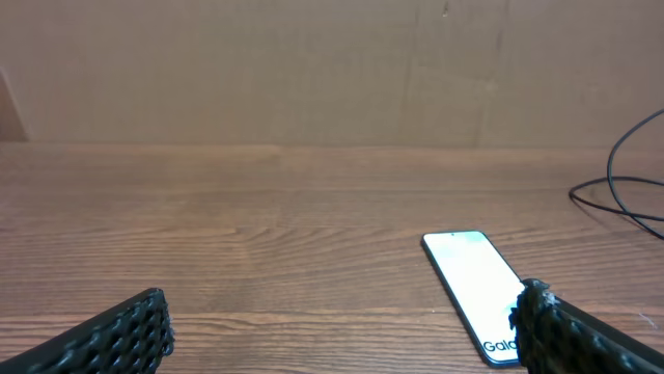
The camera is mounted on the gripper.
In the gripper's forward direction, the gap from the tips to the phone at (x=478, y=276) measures 18.8 cm.
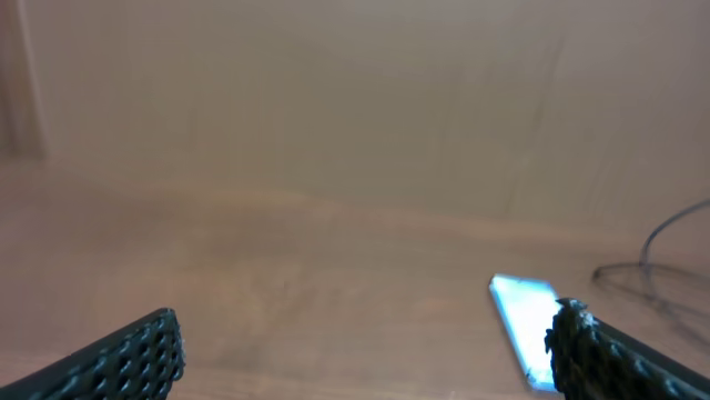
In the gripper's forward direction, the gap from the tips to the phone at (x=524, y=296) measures 26.4 cm.
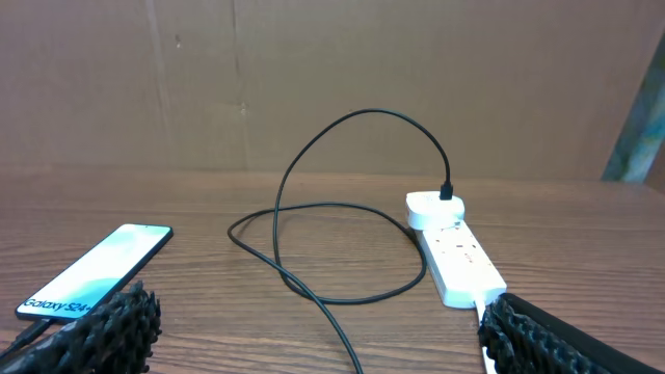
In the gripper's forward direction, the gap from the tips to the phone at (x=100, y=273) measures 21.8 cm.
